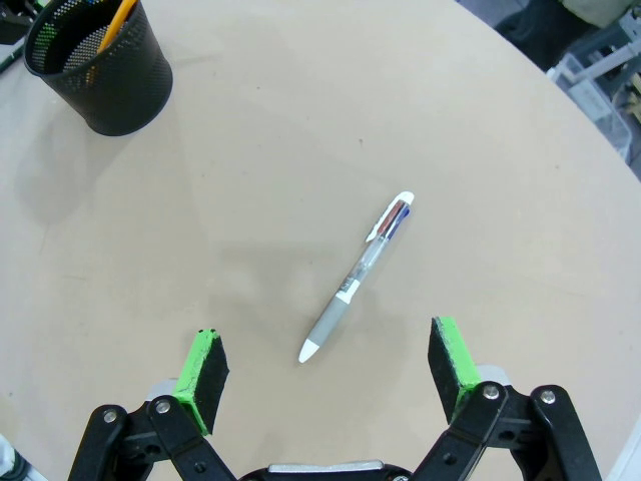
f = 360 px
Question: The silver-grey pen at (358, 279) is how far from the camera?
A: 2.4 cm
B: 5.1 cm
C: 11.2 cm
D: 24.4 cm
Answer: D

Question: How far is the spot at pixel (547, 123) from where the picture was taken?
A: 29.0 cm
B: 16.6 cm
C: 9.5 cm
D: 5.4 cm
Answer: A

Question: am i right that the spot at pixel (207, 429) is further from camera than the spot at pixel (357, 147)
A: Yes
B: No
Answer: B

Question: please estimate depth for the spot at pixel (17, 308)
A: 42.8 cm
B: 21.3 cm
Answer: B

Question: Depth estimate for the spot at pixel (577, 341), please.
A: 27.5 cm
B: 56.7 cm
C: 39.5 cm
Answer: A

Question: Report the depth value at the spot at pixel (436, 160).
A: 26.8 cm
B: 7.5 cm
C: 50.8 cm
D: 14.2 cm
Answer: A

